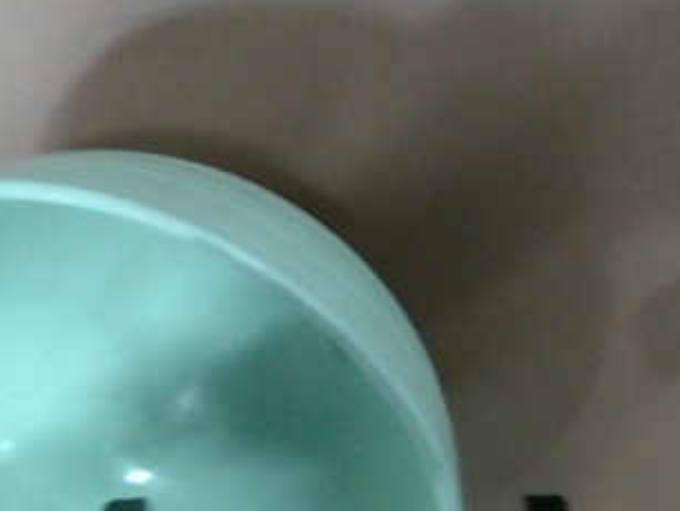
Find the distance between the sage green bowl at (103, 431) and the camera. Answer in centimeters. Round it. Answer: approx. 22 centimeters
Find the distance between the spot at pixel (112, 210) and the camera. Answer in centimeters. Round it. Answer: approx. 13 centimeters
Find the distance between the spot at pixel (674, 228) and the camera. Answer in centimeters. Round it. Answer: approx. 17 centimeters
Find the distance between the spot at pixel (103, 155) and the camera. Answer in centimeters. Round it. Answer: approx. 16 centimeters
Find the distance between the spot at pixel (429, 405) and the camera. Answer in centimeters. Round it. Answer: approx. 15 centimeters
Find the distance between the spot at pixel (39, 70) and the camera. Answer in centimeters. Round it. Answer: approx. 18 centimeters
